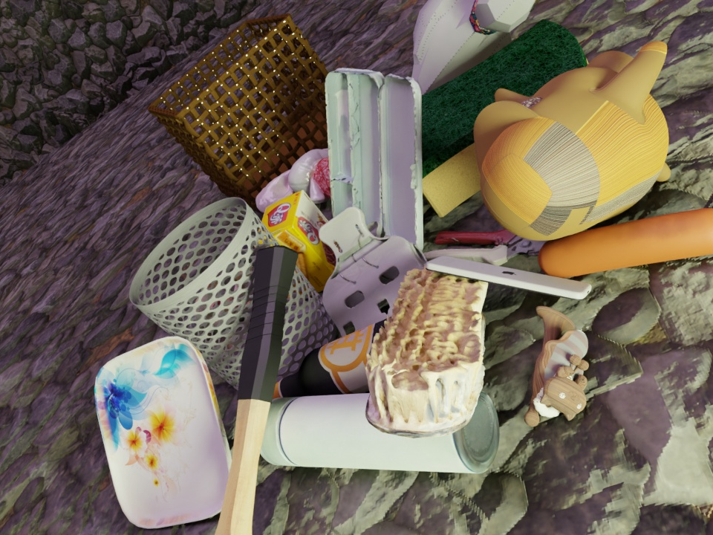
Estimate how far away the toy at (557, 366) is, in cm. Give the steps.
Opposite edges: (547, 306), (534, 427)
True span parallel to the image plane ≈ 9.7 cm
Span in pixels = √((547 - 534)² + (427 - 306)²) = 122 px
Focal length ≈ 680 px
Depth = focal length · true span / span in pixels = 680 · 9.7 / 122 = 54.1 cm
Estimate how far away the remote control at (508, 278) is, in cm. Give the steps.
Opposite edges: (428, 260), (588, 293)
True span parallel to the image plane ≈ 14.9 cm
Span in pixels = √((588 - 428)² + (293 - 260)²) = 163 px
Depth = focal length · true span / span in pixels = 680 · 14.9 / 163 = 62.2 cm
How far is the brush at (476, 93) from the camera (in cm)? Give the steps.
Opposite edges: (564, 27), (423, 192)
True span parallel to the image plane ≈ 27.2 cm
Span in pixels = √((564 - 423)² + (192 - 27)²) = 217 px
Depth = focal length · true span / span in pixels = 680 · 27.2 / 217 = 85.2 cm
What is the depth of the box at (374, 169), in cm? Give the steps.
Opposite edges: (372, 70), (376, 235)
True span parallel to the image plane ≈ 19.8 cm
Span in pixels = √((376 - 372)² + (235 - 70)²) = 165 px
Depth = focal length · true span / span in pixels = 680 · 19.8 / 165 = 81.6 cm
